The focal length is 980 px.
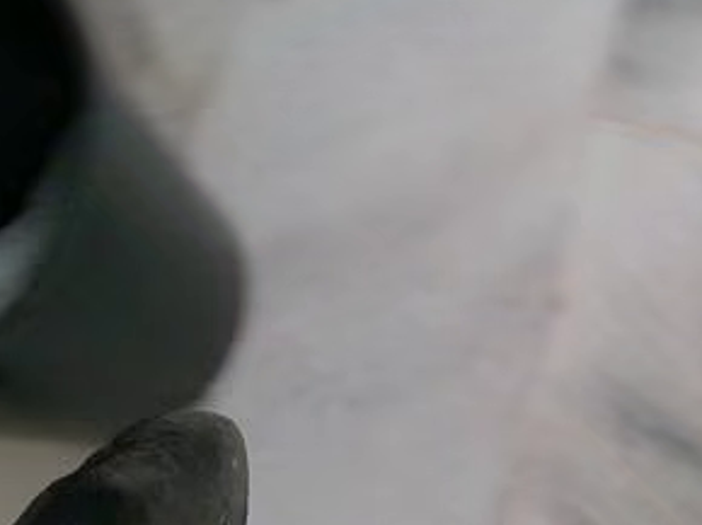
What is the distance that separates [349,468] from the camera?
0.699 meters

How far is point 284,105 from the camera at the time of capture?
83.5 cm

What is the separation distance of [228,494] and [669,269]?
64.3 centimetres

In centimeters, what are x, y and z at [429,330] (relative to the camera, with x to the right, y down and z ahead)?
(5.8, 5.0, 72.0)

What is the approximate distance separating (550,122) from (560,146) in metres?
0.023

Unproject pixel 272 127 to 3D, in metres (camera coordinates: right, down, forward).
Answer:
(-0.064, -0.110, 0.831)

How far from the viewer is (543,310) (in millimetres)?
703

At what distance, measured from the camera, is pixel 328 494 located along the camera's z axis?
0.697m

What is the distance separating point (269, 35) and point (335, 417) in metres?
0.341

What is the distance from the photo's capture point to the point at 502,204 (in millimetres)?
740

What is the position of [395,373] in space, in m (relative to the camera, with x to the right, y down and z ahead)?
(0.032, 0.082, 0.715)

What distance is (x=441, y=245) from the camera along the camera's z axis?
742 mm

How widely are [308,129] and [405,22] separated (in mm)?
119

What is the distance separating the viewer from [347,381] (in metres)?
0.723

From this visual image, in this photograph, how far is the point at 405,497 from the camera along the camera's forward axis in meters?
0.682

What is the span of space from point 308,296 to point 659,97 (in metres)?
0.304

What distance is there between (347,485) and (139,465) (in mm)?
633

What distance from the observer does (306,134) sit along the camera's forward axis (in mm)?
819
